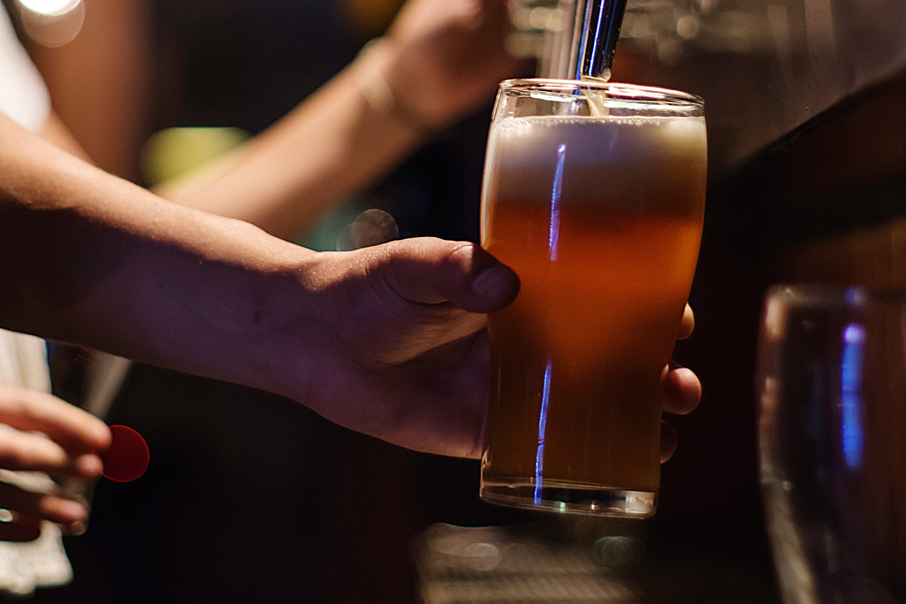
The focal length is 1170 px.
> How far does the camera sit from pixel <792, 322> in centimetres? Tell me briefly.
Looks like 41.2 cm.
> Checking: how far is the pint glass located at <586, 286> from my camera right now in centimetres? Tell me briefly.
Somewhere near 44.6 cm.
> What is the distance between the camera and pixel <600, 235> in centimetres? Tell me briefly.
Around 44.2 cm.
